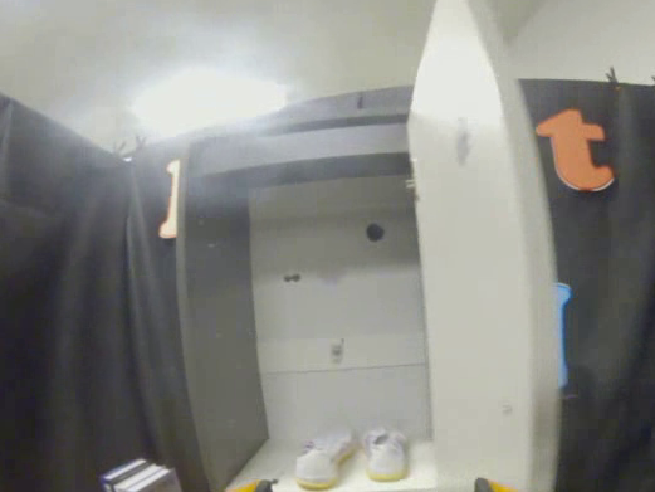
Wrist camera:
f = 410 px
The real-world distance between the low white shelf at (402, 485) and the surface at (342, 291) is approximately 451 mm.
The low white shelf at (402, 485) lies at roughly 474 mm from the camera.
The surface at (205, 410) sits 542 mm from the camera.
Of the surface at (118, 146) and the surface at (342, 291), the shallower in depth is the surface at (342, 291).
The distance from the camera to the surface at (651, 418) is 744 mm.
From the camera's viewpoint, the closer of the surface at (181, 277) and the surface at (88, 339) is the surface at (181, 277).
